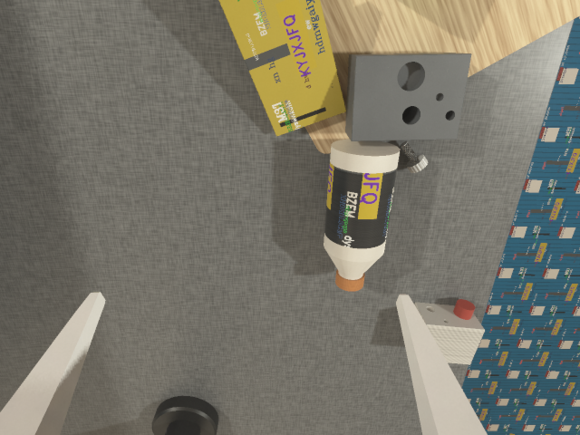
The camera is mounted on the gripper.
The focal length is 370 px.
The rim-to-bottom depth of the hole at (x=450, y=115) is 0.011 m.
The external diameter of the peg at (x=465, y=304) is 0.020 m.
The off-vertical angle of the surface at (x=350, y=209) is 65°.
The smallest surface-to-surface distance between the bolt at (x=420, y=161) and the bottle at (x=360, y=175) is 0.013 m.
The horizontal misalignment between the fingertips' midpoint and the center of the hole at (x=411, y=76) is 0.124 m.
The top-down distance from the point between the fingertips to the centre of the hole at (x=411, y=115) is 0.119 m.
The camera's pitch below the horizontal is 65°.
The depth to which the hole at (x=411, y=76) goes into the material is 0.010 m.
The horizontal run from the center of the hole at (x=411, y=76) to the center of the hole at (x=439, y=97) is 0.031 m.
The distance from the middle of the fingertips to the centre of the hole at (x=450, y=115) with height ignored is 0.153 m.
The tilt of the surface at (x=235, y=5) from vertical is 68°.
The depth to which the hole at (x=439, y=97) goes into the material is 0.004 m.
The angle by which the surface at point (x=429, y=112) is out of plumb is 90°.
